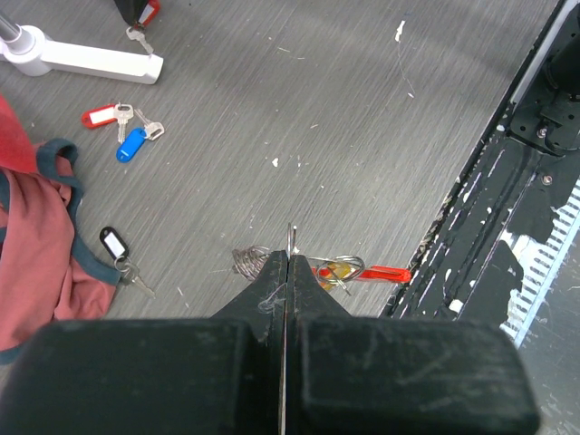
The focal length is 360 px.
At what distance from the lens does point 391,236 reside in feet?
1.299

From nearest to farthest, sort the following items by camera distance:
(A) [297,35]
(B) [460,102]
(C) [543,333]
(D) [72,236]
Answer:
(C) [543,333], (D) [72,236], (B) [460,102], (A) [297,35]

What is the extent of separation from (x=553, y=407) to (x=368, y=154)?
320 mm

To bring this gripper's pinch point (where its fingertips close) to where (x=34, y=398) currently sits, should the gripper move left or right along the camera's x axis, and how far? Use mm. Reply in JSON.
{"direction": "left", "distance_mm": 19}

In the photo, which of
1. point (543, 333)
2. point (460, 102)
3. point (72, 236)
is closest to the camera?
point (543, 333)

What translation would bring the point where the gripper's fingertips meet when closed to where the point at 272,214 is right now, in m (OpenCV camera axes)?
(-0.018, -0.022, 0.260)

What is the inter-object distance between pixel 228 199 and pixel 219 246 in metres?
0.056

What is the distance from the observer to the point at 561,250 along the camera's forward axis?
380mm

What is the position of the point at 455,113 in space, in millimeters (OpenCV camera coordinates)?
(197, -126, 421)

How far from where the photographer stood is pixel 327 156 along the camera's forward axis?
0.419 m

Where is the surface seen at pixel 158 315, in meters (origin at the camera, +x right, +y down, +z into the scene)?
(-0.147, 0.108, 0.394)

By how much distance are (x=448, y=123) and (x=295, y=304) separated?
401 millimetres

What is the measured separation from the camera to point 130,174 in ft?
1.410

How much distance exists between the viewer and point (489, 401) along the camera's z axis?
0.098 feet

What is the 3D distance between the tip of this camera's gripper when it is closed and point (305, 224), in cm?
25.6

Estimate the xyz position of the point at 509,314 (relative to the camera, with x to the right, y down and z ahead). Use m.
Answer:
(0.232, 0.100, 0.370)

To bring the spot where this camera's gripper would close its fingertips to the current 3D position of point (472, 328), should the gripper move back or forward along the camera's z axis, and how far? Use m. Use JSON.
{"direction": "back", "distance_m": 0.115}

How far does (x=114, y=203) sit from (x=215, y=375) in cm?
44.3

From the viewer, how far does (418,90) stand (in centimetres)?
43.0

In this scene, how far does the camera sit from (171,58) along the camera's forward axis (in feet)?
1.507

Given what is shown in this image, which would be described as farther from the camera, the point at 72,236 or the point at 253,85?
the point at 253,85

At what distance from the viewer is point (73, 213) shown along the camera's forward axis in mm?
419

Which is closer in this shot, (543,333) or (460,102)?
(543,333)

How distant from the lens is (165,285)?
1.313 ft

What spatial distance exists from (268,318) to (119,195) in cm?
40.2
